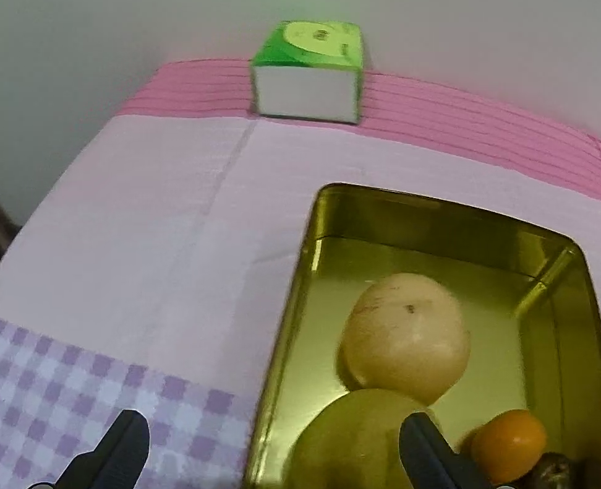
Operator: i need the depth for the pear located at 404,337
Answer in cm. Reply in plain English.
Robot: Along the camera's viewing axis, the pear located at 404,337 is 15.5 cm out.
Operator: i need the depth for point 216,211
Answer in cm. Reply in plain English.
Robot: Along the camera's viewing axis, point 216,211 is 26.1 cm out.
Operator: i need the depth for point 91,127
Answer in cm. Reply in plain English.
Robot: Along the camera's viewing axis, point 91,127 is 55.0 cm out.
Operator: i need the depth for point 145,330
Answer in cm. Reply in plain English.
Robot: Along the camera's viewing axis, point 145,330 is 20.2 cm out.
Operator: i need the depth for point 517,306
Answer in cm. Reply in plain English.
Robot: Along the camera's viewing axis, point 517,306 is 21.5 cm out.
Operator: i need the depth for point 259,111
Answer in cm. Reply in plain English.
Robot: Along the camera's viewing axis, point 259,111 is 33.6 cm out.
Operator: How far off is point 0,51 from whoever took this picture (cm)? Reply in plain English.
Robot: Point 0,51 has a depth from the camera of 42.4 cm.
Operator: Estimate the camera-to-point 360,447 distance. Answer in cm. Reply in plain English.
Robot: From the lens, point 360,447 is about 11.3 cm away.
